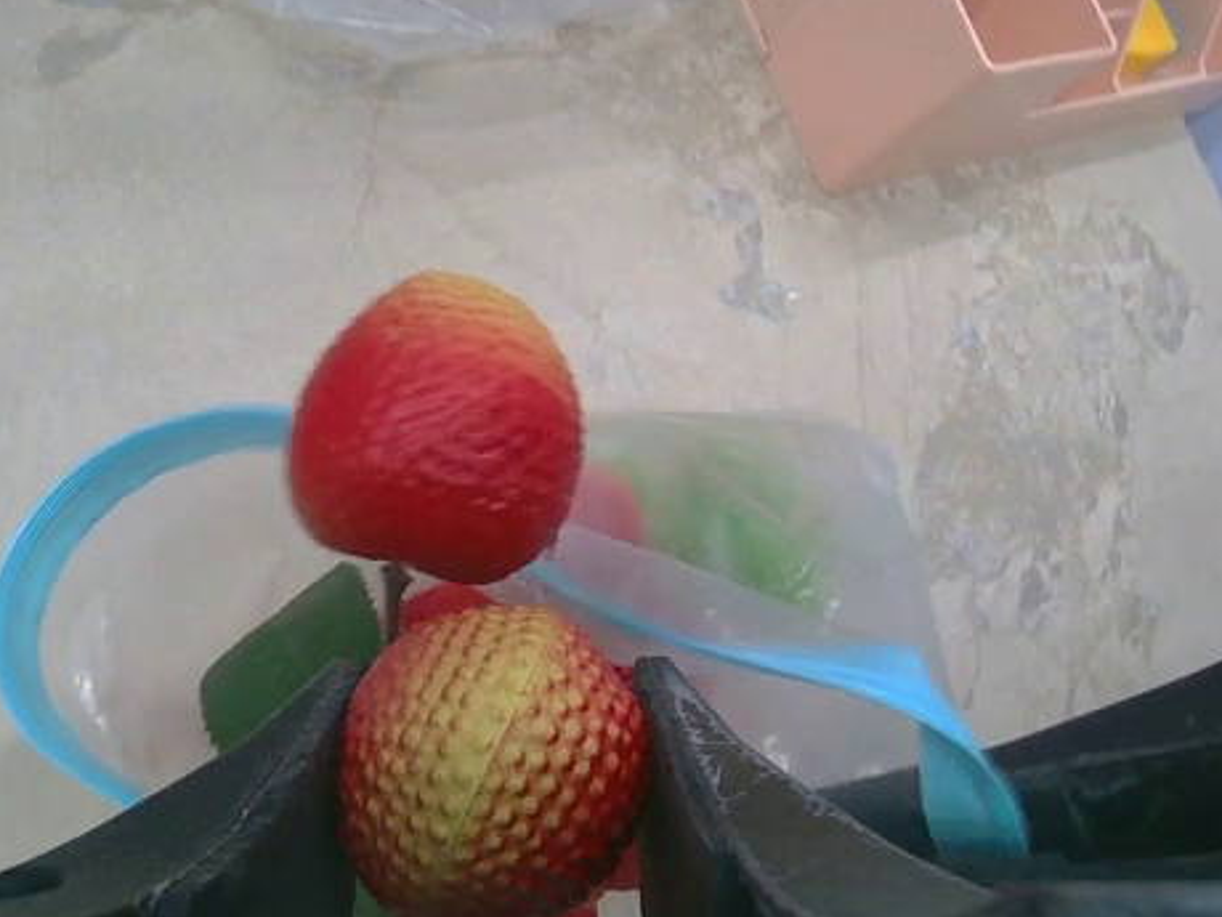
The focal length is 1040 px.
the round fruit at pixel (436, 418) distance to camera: 129 mm.
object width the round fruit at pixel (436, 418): 37 mm.
